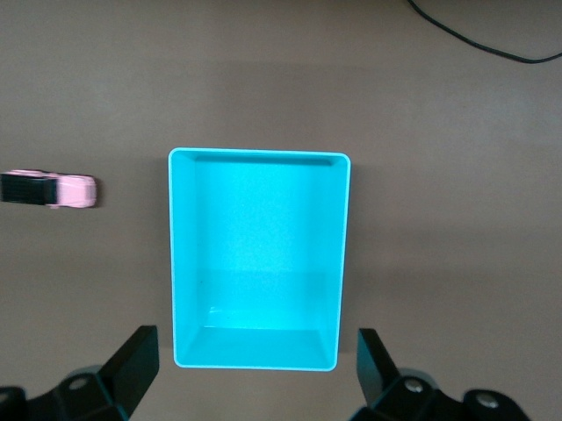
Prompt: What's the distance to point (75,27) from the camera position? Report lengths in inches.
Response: 20.3 in

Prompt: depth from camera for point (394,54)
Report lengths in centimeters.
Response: 52.4 cm

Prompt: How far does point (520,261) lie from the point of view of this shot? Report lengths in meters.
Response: 0.578 m

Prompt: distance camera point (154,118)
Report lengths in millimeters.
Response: 537 mm

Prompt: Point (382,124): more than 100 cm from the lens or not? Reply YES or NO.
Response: NO

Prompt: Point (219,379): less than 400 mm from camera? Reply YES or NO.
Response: NO

